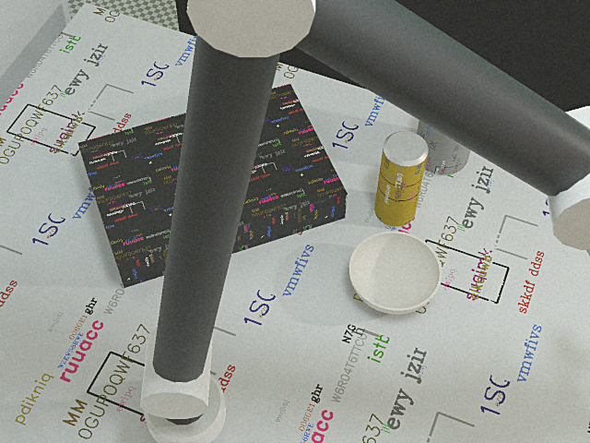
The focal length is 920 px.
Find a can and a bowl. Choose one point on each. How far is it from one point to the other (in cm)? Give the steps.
Can: pixel (400, 178), depth ≈ 108.1 cm
Bowl: pixel (395, 272), depth ≈ 112.6 cm
Offset across the image ≈ 11.4 cm
Depth offset = 112.6 − 108.1 = 4.5 cm
Total distance = √(offset across the image² + depth offset²) = √(11.4² + 4.5²) = 12.3 cm
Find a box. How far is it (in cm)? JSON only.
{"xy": [149, 173], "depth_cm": 114.4}
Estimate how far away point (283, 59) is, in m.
1.748
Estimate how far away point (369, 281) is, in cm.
111.8
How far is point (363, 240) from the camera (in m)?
1.111
